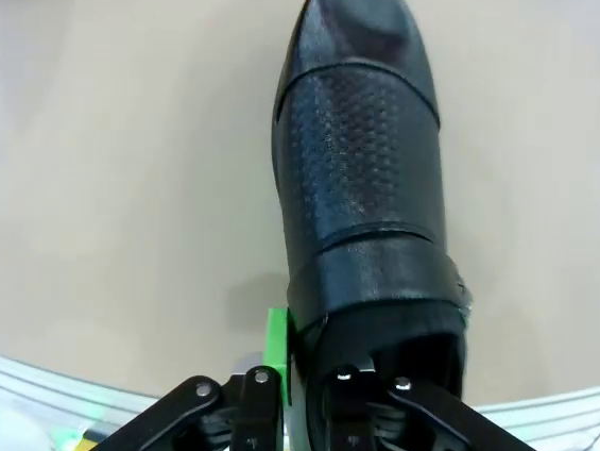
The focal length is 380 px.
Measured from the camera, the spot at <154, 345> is 24 cm away.
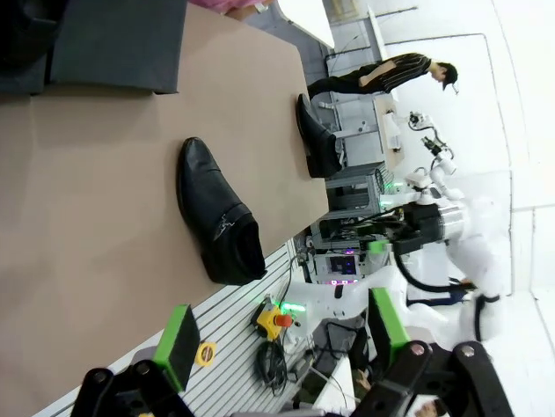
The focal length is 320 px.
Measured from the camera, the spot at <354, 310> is 92 cm away.
